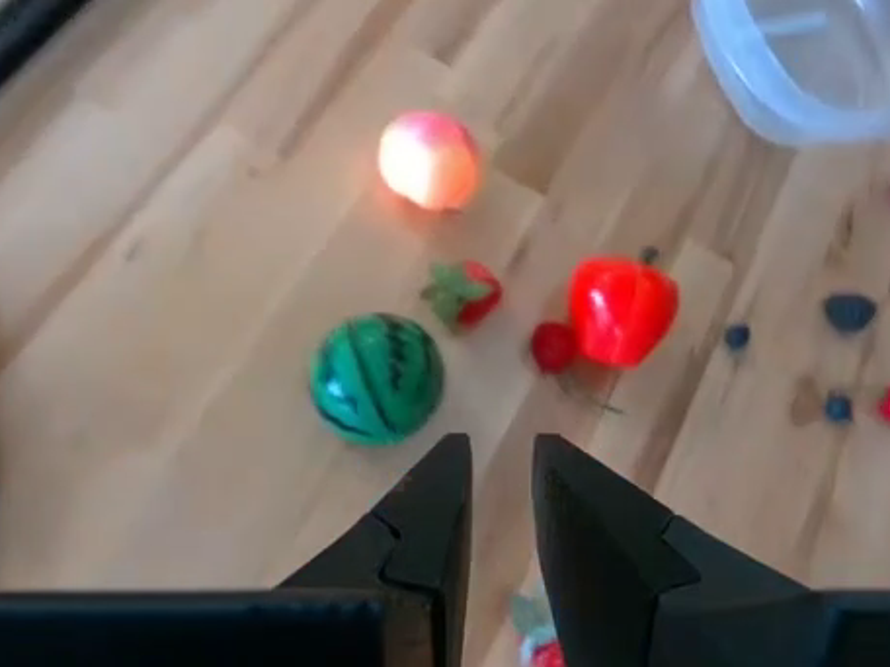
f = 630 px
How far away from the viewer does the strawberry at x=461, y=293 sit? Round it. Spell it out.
Thirty-two centimetres
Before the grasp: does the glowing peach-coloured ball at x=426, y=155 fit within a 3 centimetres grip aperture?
No
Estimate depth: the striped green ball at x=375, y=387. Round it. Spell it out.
Twenty-seven centimetres
